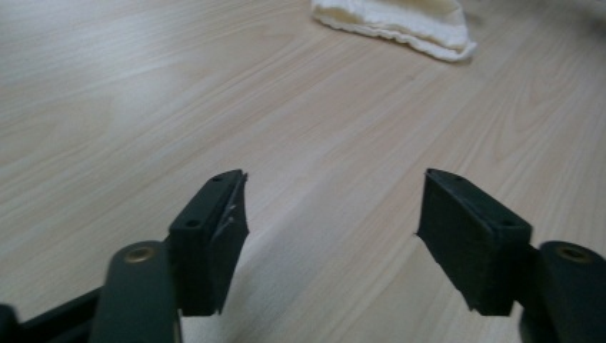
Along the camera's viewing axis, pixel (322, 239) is 15 cm out.
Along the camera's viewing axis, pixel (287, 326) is 12 cm out.
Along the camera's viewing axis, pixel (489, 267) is 7 cm out.
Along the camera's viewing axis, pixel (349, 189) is 17 cm out.
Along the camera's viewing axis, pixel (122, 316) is 5 cm out.
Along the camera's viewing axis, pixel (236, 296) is 13 cm out.
